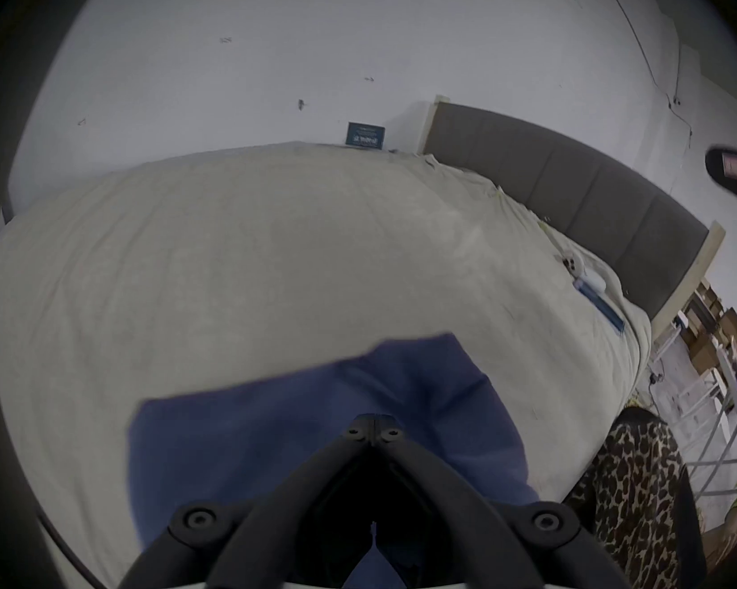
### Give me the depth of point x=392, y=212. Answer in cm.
43.7

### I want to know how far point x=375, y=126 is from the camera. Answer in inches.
39.5

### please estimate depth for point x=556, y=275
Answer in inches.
16.2

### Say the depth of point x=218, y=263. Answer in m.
0.258

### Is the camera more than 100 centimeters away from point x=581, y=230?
no

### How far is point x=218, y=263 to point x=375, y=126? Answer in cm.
106.8

